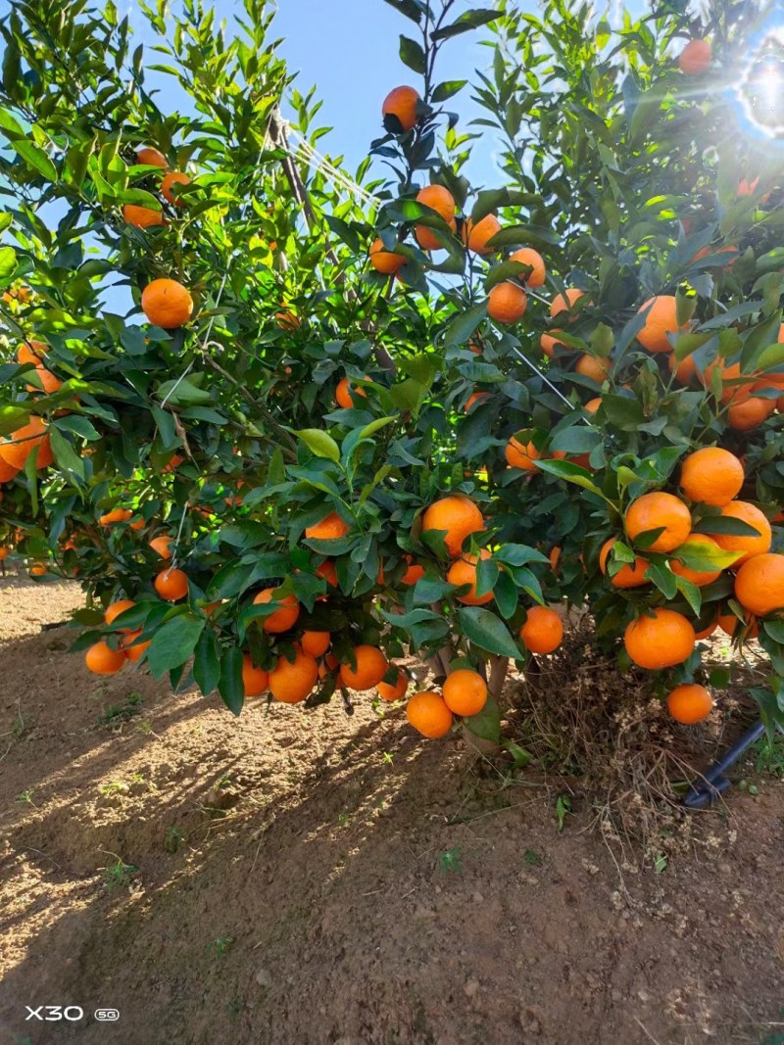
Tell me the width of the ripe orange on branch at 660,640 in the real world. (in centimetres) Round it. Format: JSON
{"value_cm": 7}

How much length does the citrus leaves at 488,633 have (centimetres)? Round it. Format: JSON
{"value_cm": 8}

